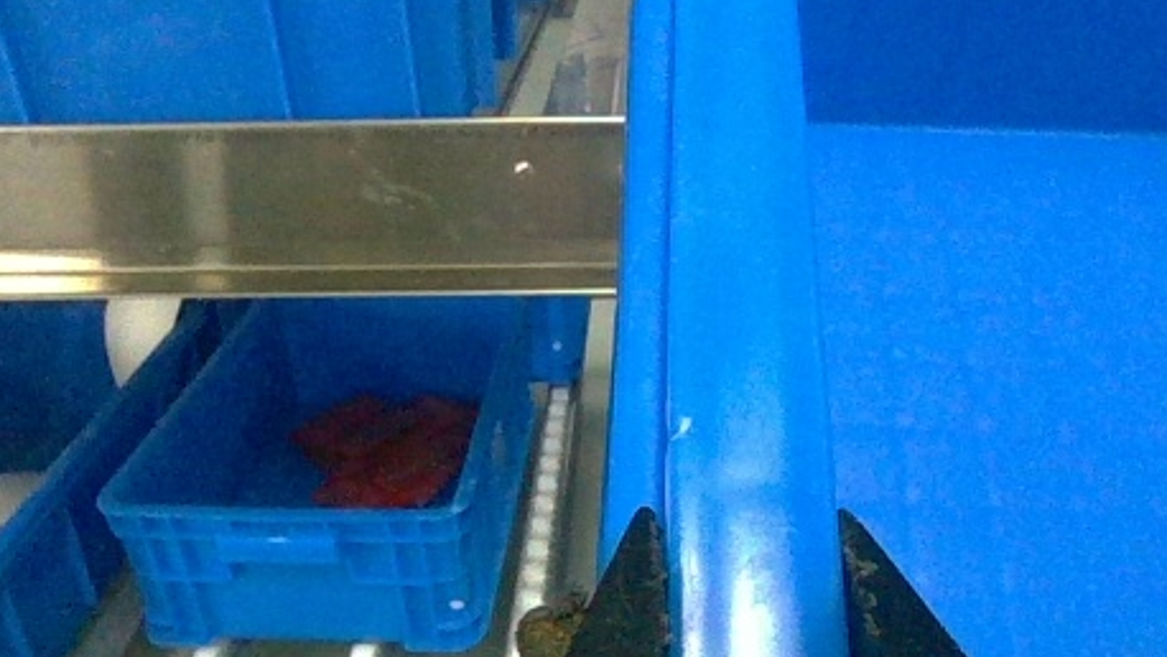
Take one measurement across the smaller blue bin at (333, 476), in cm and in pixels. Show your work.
Actual span ≈ 36.2 cm
Opposite edges: (121, 476), (523, 476)
Apparent span = 523 − 121 = 402 px
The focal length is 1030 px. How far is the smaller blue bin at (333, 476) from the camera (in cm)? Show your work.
Depth = focal length × actual span / apparent span = 1030 × 36.2 / 402 = 92.8 cm
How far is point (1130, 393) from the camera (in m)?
0.277
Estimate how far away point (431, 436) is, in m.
1.107
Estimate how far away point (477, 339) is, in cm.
112.9
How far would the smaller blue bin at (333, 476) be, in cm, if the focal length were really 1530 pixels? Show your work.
Depth = focal length × actual span / apparent span = 1530 × 36.2 / 402 = 137.8 cm
